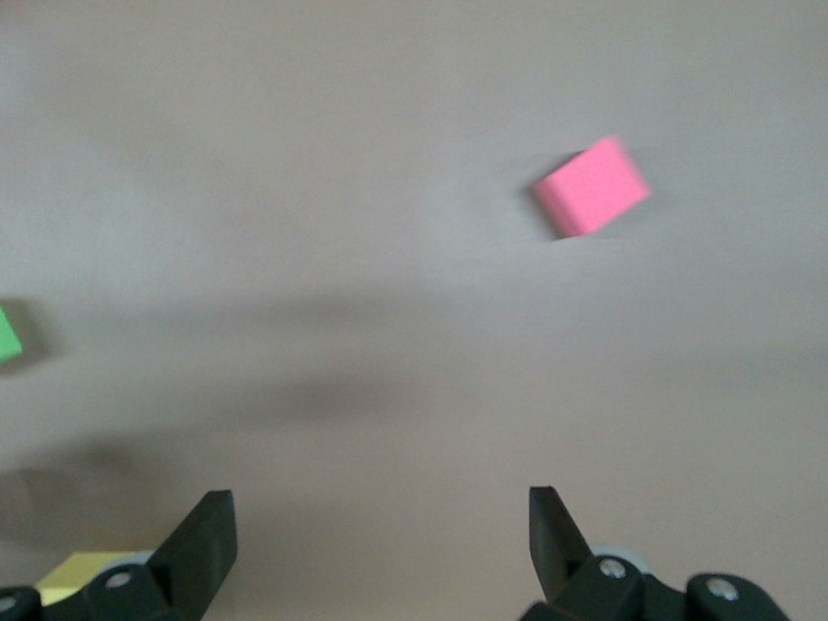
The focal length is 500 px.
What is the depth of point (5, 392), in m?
0.511
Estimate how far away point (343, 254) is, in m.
0.486
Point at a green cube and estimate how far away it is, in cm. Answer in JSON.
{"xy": [9, 343], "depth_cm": 49.3}
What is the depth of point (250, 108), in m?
0.473
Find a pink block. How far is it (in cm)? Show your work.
Position in the image: (599, 184)
Edge pixels: (551, 216), (632, 162)
Span in the image = sqrt((632 - 551)^2 + (216 - 162)^2) = 97 px
Real span ≈ 7.9 cm
Distance from the camera = focal length * real span / span in the image = 500 * 7.9 / 97 = 40.7 cm
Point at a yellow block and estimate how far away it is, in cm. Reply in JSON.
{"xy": [70, 576], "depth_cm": 47.9}
